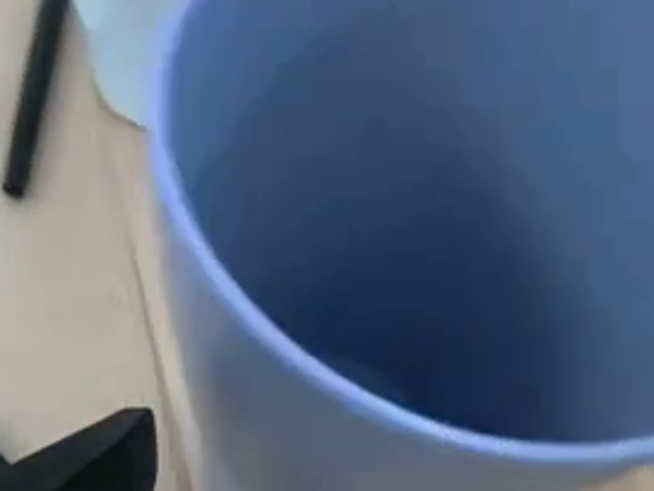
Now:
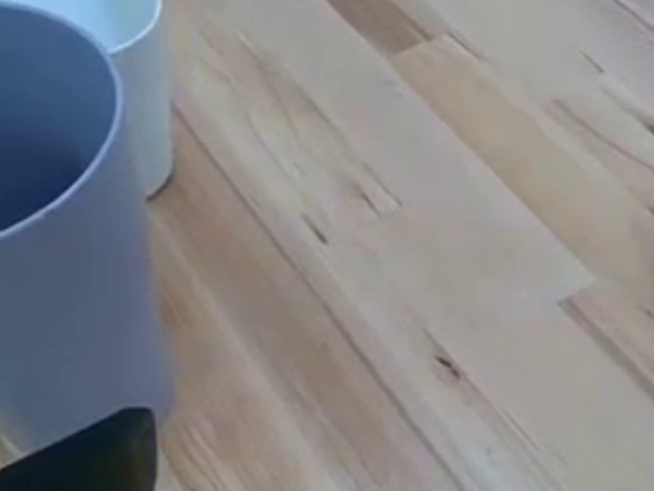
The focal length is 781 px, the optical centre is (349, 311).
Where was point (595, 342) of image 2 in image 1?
out of view
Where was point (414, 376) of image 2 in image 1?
out of view
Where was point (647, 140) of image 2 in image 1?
out of view
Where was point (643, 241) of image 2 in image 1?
out of view
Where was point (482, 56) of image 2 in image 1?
out of view
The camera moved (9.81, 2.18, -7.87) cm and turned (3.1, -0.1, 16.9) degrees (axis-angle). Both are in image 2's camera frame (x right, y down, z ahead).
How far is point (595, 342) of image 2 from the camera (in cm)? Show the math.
Match in image 1: out of view, so can't triangulate
Depth ≈ 29.1 cm
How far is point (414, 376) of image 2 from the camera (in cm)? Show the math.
Match in image 1: out of view, so can't triangulate
Depth ≈ 28.0 cm
